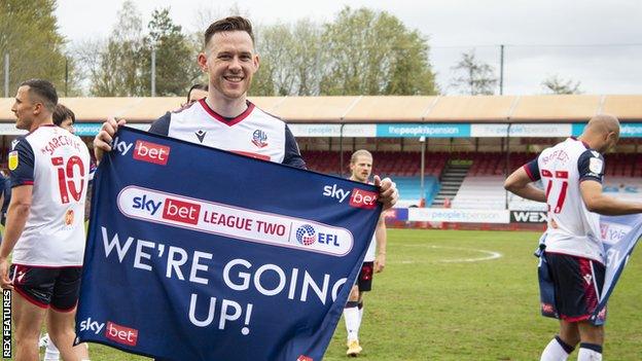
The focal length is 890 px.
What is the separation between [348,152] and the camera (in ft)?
161

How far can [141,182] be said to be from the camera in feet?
12.8

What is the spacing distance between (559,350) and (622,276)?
11371mm

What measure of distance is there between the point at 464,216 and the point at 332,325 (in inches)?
1243

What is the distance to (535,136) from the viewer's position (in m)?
40.1

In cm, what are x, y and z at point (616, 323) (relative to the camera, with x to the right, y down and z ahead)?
(366, 177, 1108)

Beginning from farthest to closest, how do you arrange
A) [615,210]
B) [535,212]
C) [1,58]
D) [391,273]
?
[1,58] > [535,212] > [391,273] > [615,210]

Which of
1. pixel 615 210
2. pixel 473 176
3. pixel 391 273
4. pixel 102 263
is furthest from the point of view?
pixel 473 176

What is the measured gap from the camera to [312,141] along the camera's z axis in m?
50.4

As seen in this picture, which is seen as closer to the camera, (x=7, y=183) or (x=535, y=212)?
(x=7, y=183)

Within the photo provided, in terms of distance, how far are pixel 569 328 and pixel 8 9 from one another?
67.7 meters

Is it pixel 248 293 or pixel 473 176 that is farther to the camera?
pixel 473 176

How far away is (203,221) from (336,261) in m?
0.62

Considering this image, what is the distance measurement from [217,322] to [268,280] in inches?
11.1

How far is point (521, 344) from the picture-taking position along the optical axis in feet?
30.9

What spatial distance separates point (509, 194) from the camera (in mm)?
40219

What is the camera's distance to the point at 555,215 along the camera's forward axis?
649cm

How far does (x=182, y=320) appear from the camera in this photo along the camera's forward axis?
384cm

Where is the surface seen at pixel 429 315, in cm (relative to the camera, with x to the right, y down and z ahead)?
(139, 173, 1146)

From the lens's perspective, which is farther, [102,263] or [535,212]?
[535,212]

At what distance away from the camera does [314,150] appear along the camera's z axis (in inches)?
1984

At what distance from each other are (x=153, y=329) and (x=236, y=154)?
832 mm

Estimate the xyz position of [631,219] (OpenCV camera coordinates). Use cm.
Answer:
(233, 29, 671)
